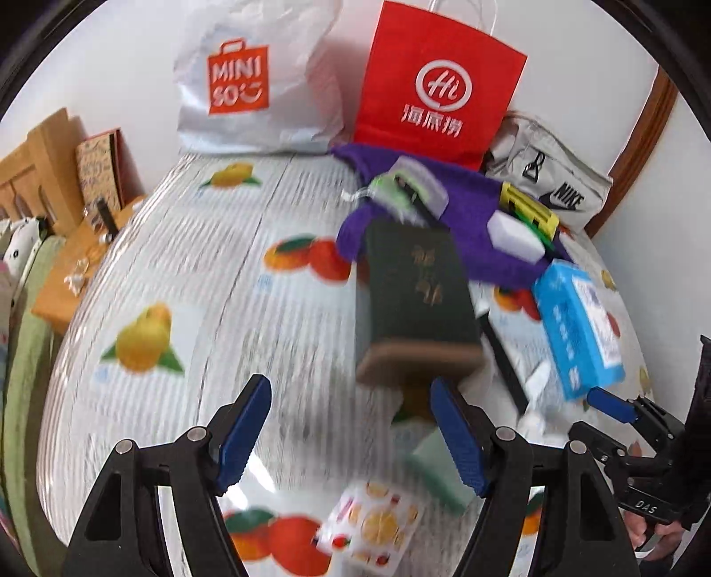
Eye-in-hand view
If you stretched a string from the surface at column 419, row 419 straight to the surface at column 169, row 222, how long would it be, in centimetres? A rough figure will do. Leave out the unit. 32
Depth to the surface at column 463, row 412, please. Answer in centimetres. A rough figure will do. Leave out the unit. 8
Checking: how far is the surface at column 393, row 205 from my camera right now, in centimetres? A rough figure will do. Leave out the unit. 28
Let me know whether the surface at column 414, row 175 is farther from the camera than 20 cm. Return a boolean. True
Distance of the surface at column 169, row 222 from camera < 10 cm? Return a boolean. False
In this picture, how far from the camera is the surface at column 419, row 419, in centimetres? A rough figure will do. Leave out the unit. 19
